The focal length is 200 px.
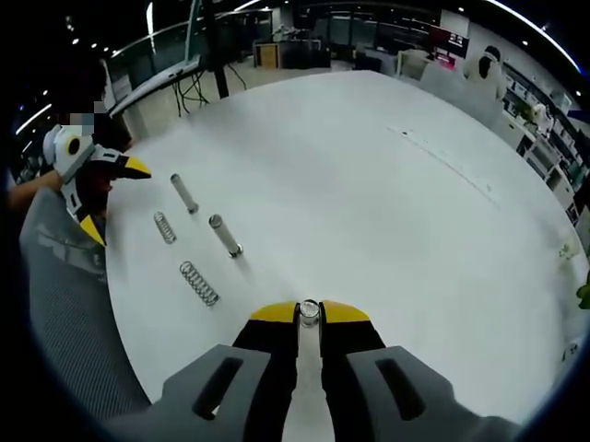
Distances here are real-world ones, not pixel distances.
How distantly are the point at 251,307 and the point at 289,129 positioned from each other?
314 millimetres

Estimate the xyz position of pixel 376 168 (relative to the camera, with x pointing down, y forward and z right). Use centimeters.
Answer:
(-7.7, 27.4, 11.2)

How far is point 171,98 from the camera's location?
2.654 meters

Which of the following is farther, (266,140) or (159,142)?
(159,142)

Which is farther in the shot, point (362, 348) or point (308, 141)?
point (308, 141)

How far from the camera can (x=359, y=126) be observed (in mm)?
358

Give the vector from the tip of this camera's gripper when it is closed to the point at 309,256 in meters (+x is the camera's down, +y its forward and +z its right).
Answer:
(-0.025, 0.066, 0.003)

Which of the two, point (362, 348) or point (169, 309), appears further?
point (169, 309)

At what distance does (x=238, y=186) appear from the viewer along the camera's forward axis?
0.829ft

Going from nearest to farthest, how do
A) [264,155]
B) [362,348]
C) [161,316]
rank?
[362,348] < [161,316] < [264,155]

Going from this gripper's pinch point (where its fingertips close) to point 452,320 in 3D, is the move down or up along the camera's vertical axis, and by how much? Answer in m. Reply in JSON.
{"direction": "down", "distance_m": 0.044}

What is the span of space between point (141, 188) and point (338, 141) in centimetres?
37.1

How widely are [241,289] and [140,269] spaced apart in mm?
146

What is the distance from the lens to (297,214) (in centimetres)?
22.3

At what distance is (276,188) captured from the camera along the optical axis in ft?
0.817

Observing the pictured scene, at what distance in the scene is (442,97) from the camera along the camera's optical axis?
0.638 meters

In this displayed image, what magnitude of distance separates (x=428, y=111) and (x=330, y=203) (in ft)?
1.834

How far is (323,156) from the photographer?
0.953 feet

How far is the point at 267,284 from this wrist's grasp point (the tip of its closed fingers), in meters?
0.060

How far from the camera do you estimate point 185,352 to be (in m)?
0.128

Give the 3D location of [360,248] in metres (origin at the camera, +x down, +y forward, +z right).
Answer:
(0.030, 0.195, 0.061)

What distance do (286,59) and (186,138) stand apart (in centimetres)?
479.8

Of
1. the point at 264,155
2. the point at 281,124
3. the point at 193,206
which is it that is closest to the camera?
the point at 193,206

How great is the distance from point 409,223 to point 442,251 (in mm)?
55

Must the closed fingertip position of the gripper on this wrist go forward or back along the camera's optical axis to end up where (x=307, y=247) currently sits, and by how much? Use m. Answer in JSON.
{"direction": "forward", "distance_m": 0.072}

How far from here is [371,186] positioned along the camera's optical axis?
25.0 cm

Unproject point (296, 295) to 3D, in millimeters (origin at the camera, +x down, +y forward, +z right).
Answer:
(69, 168, -6)
